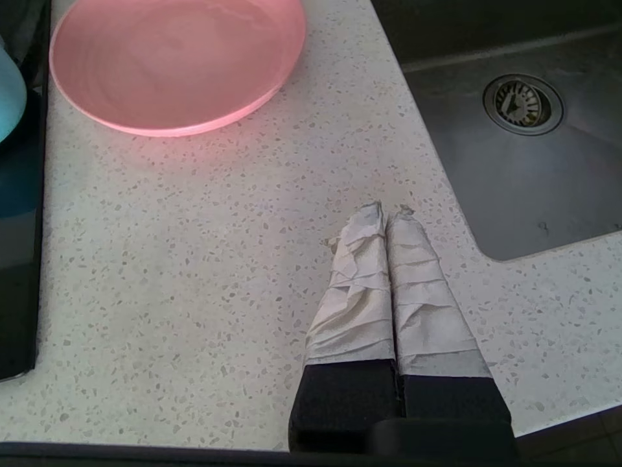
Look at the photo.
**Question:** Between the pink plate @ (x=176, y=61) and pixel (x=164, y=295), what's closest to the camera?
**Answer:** pixel (x=164, y=295)

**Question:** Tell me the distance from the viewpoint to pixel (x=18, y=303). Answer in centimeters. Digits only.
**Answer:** 27.7

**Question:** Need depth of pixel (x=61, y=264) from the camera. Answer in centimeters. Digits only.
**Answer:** 29.2

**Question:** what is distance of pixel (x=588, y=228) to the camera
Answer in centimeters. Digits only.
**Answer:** 50.6

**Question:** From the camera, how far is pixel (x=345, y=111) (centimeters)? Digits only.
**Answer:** 33.8

